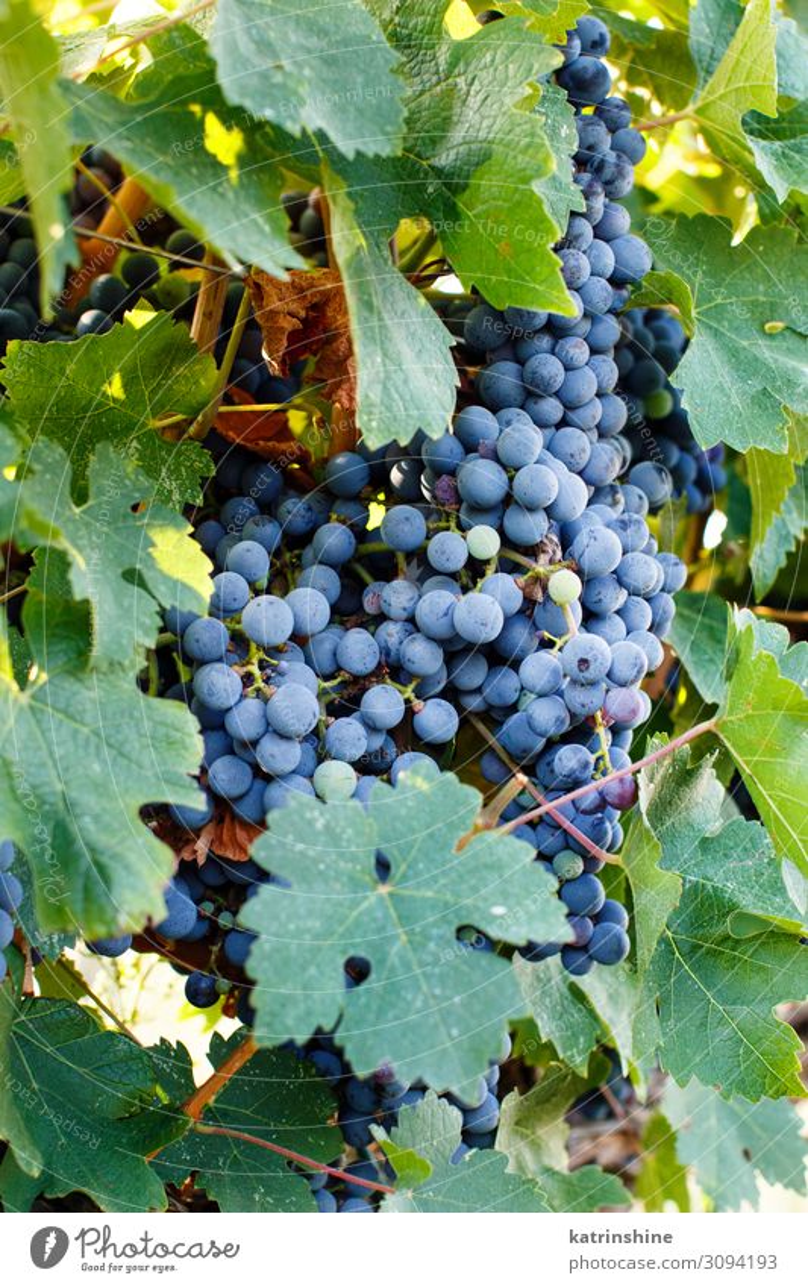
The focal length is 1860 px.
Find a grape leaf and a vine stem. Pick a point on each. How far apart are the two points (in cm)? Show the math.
Grape leaf: at (396, 928), depth ≈ 51.2 cm
Vine stem: at (617, 773), depth ≈ 56.3 cm
Difference in the image plane ≈ 7.7 cm
Depth difference = 56.3 − 51.2 = 5.1 cm
Total distance = √(difference in the image plane² + depth difference²) = √(7.7² + 5.1²) = 9.2 cm
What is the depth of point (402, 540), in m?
0.574
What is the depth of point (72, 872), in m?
0.512
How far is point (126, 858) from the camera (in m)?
0.505
